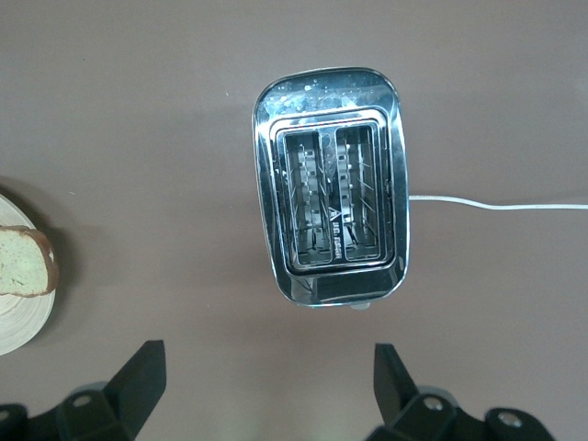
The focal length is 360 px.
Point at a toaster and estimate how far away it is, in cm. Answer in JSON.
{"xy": [331, 184], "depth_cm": 36.8}
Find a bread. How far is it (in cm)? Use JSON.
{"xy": [24, 262], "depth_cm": 52.9}
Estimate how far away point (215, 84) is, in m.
0.521
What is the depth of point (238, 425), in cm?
64.9
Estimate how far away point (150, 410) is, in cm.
13.4
